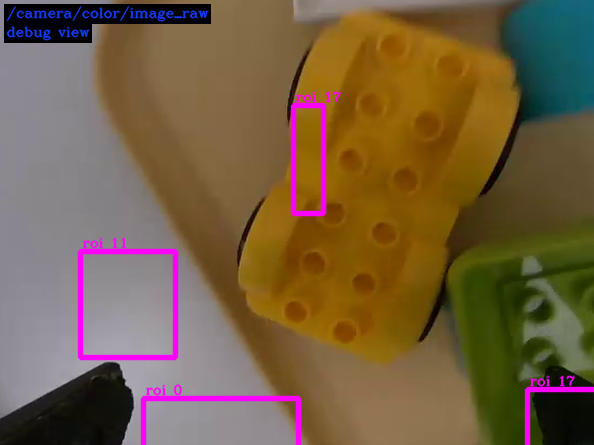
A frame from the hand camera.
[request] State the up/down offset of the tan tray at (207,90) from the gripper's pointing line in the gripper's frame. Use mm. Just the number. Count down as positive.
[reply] -53
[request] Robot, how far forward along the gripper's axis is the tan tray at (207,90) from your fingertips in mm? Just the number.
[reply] 86
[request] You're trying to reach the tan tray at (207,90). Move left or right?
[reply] left
